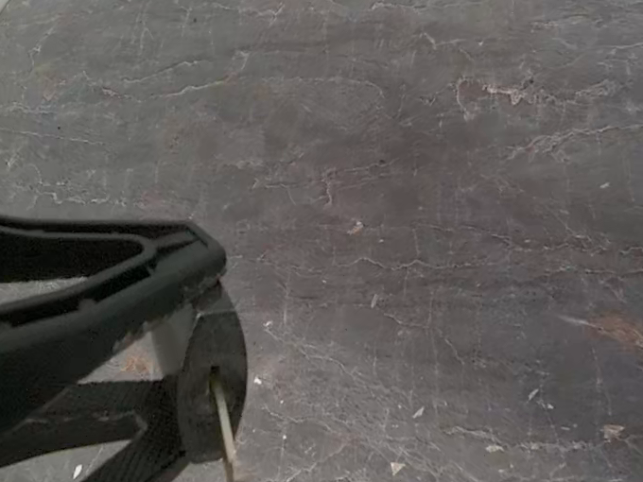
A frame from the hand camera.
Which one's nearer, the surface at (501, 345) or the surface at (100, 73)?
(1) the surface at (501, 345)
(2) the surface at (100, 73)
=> 1
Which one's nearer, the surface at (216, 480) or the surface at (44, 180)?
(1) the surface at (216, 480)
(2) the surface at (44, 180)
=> 1
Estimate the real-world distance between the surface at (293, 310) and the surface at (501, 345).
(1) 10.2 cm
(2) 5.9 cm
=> 1
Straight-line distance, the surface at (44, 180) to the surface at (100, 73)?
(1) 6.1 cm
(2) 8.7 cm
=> 2
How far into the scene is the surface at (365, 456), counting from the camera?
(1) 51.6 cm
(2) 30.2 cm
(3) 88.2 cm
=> 2
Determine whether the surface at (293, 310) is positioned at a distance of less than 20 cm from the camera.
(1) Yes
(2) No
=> 2
